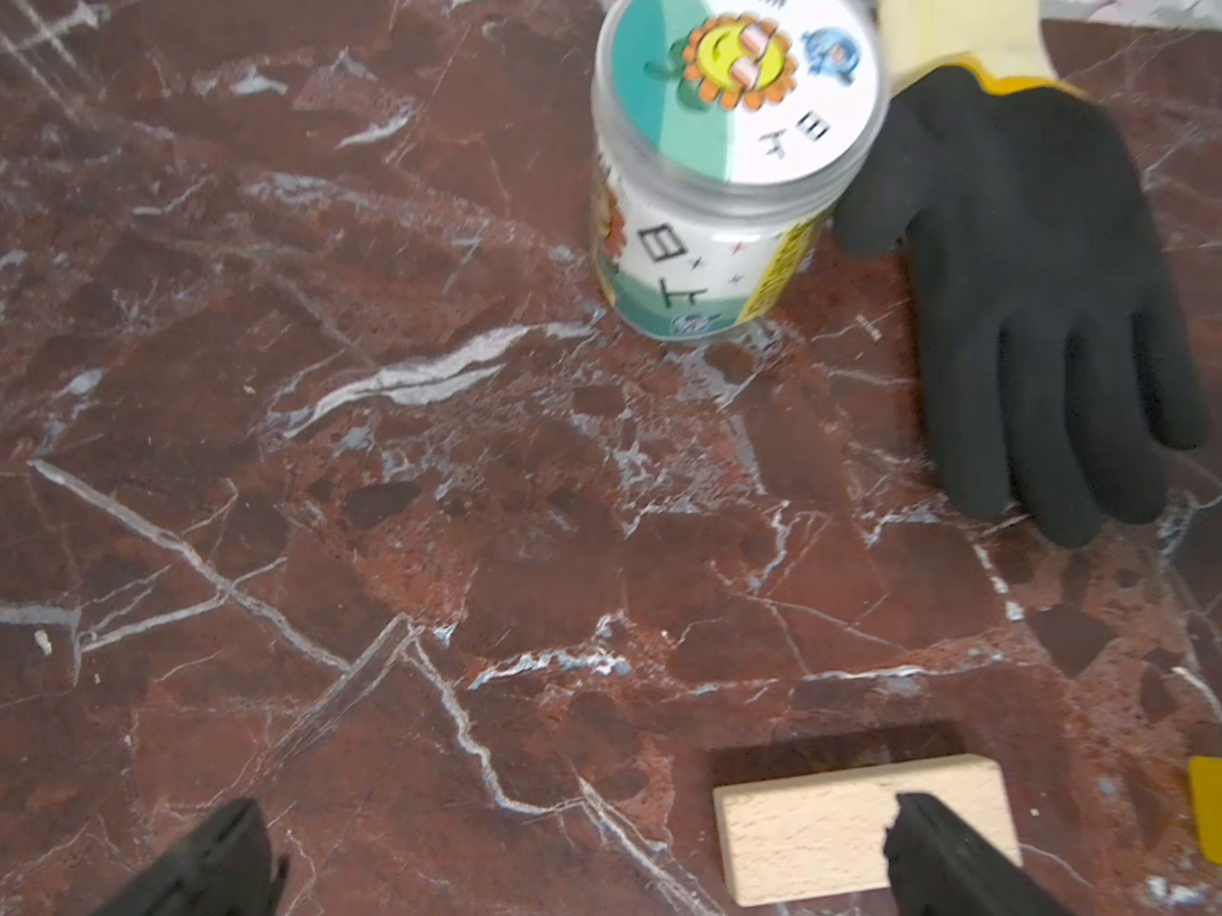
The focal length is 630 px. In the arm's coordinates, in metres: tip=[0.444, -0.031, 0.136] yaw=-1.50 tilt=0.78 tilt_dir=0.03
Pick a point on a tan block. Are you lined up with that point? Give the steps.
Tan block: at (812, 828)
Where the gripper would land if lowered vertically: (568, 750)
Offset right in the picture ≈ 0.076 m
Offset up in the picture ≈ -0.020 m
Picture right, in the arm's axes = (cos(yaw), sin(yaw)) = (cos(-1.50), sin(-1.50)) = (0.071, -0.997)
Picture up, in the arm's axes = (-sin(yaw), cos(yaw)) = (0.997, 0.071)
Move = offset right × picture right + offset up × picture up = 0.076 × (0.071, -0.997) + (-0.020) × (0.997, 0.071) = (-0.015, -0.077) m
Target = tip + move = (0.444, -0.031) + (-0.015, -0.077) = (0.429, -0.108) m
Length of the move = √((-0.015)² + (-0.077)²) = 0.078 m
Lined up (within 0.02 m)? 0.078 ≥ 0.02, so no
